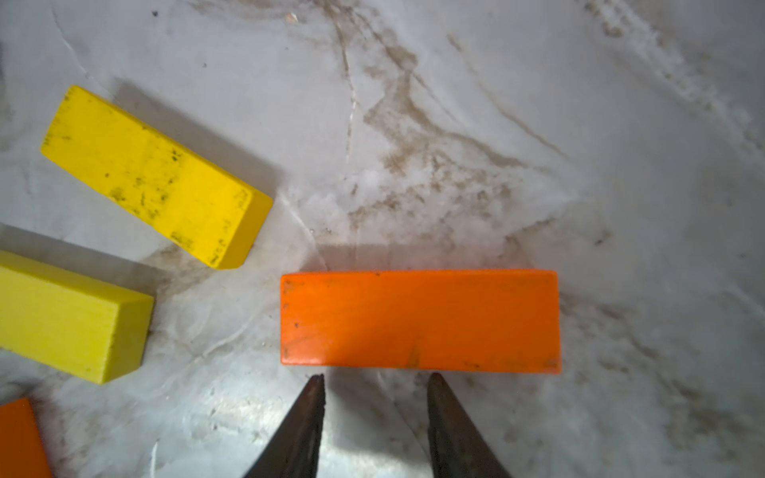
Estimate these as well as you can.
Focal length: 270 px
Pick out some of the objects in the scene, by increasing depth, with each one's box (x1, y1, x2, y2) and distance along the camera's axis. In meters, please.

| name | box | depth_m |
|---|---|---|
| orange rectangular block | [281, 270, 561, 373] | 0.082 |
| yellow rectangular block | [41, 86, 273, 269] | 0.097 |

